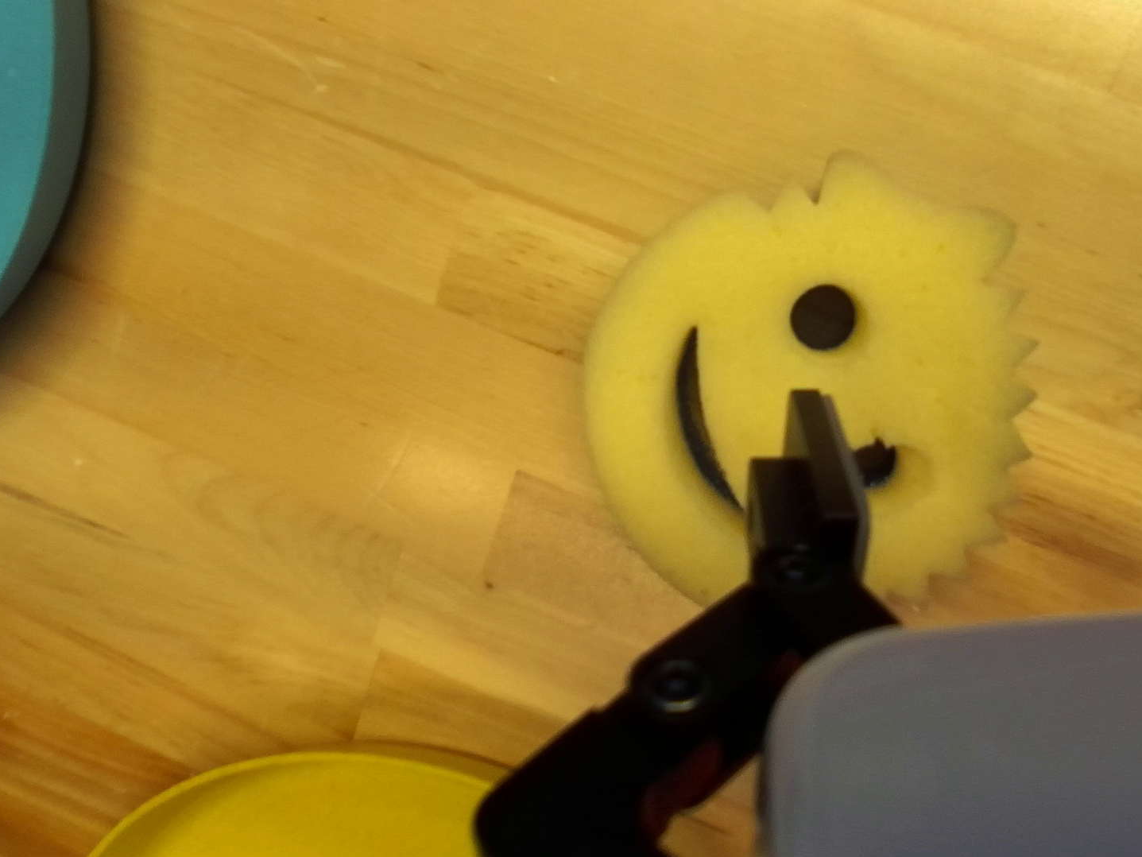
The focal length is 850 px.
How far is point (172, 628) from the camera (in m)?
0.28
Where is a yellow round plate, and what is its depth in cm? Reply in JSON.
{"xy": [377, 803], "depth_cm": 27.3}
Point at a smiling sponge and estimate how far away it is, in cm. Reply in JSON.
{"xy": [701, 347], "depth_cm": 22.4}
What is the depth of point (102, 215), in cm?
24.9
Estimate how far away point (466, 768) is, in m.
0.26
